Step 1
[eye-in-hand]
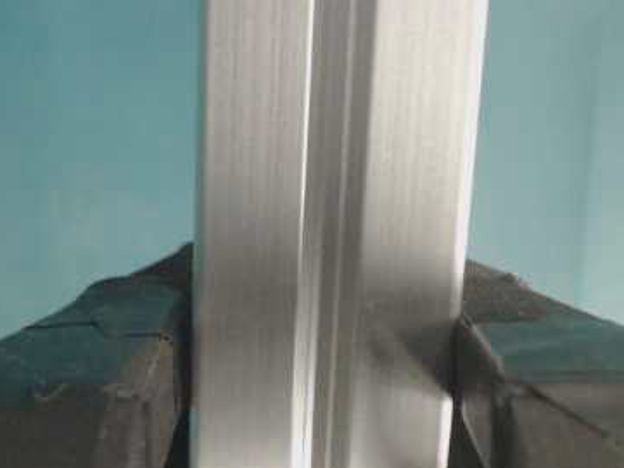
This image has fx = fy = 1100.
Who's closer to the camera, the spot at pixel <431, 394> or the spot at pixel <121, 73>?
Going with the spot at pixel <431, 394>.
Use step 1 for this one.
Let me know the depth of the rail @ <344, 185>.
The camera is 11.7 centimeters from the rail @ <344, 185>.
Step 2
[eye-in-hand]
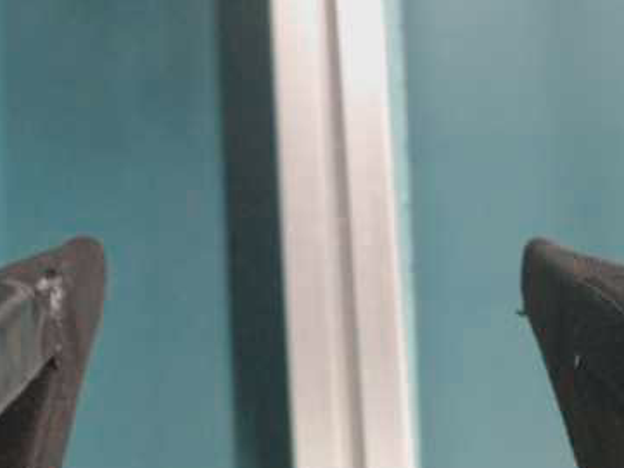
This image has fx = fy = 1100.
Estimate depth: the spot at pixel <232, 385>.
About 34.4 centimeters.
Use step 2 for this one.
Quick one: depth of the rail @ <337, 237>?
I'd estimate 34.5 centimeters.
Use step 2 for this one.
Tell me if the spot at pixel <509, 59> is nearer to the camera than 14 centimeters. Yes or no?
no
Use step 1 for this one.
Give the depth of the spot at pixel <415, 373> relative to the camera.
About 12.0 centimeters.
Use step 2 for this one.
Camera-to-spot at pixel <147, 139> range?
35.9 centimeters from the camera.
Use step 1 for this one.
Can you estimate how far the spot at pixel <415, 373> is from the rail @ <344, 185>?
Somewhere around 2.2 centimeters.
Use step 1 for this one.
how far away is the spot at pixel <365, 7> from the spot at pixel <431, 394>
Around 4.3 centimeters.
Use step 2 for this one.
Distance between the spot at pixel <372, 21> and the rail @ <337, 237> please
Estimated: 7.3 centimeters.
